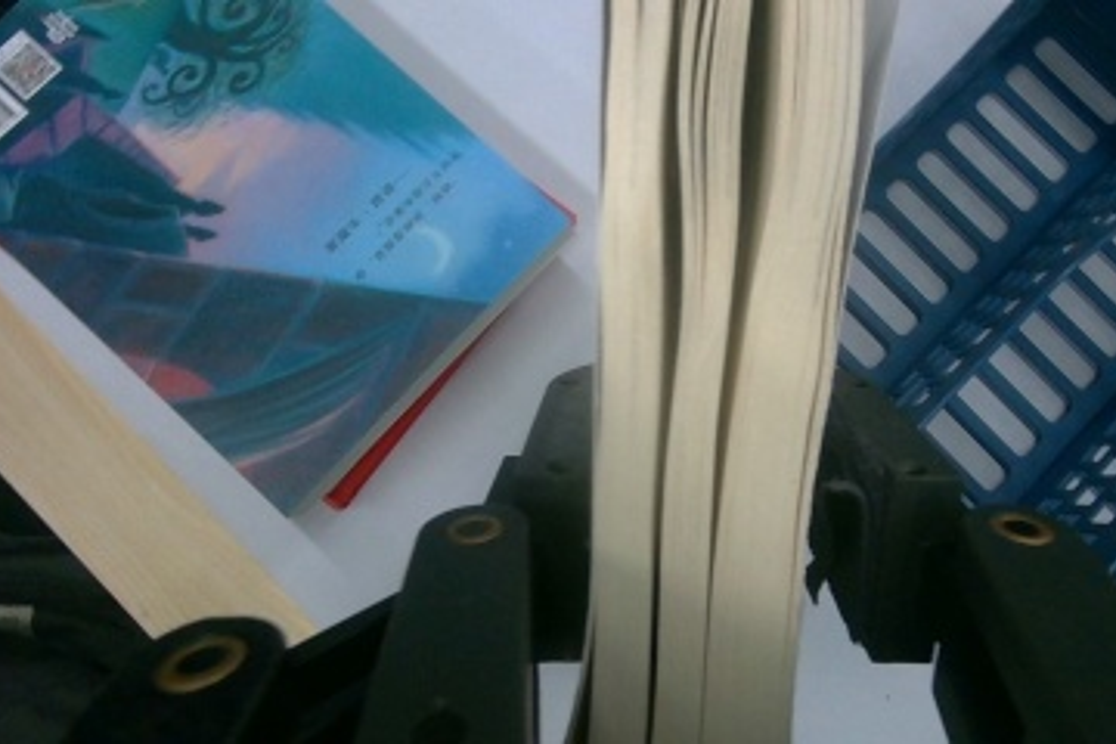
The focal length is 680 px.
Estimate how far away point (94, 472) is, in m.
0.327
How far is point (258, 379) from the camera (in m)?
0.273
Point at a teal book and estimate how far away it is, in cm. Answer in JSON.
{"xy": [268, 218], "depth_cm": 28.0}
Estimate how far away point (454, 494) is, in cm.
31.4
